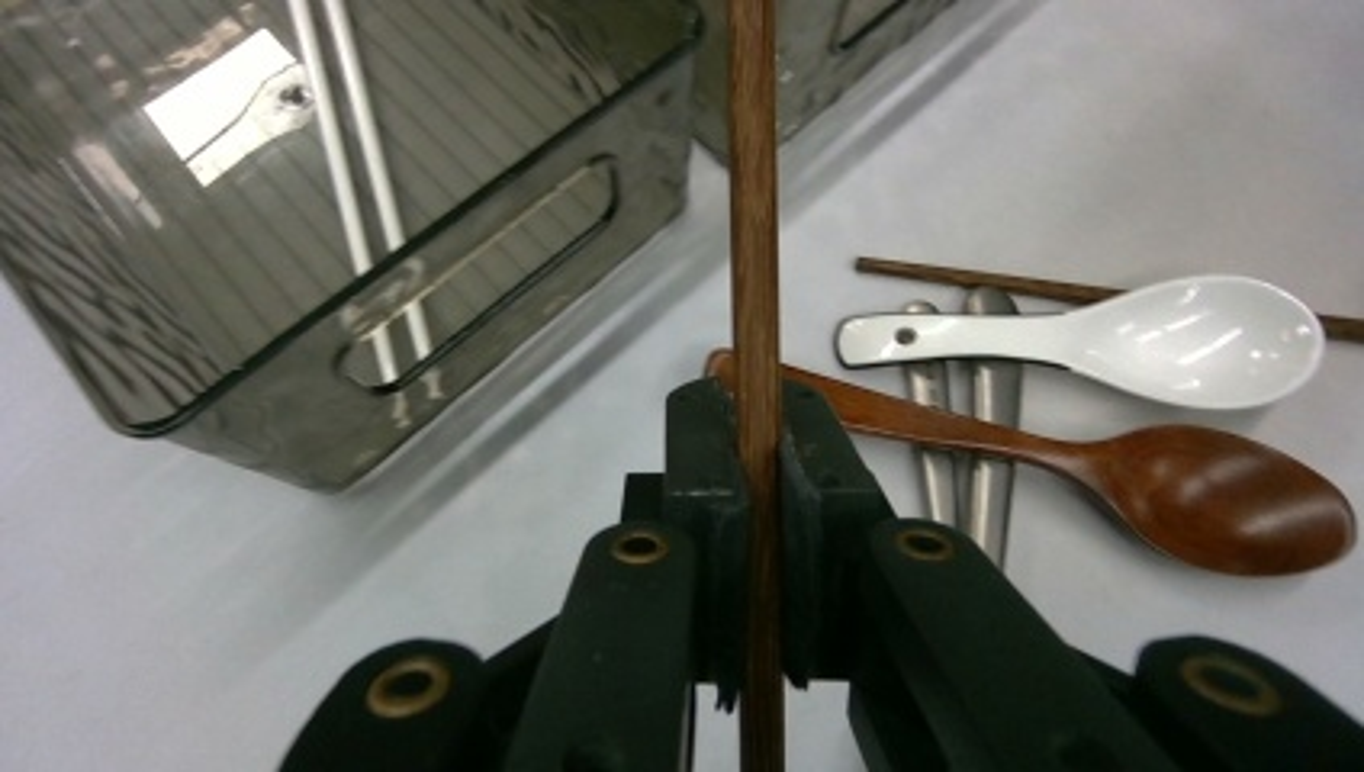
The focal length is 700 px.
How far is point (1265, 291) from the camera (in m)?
0.205
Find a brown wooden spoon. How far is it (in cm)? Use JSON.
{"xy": [1220, 500], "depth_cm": 18.9}
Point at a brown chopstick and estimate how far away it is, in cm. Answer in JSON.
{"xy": [1343, 329], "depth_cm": 22.0}
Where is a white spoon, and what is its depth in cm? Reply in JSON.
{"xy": [1204, 342], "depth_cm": 20.8}
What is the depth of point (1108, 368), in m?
0.209
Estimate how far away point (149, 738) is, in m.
0.187
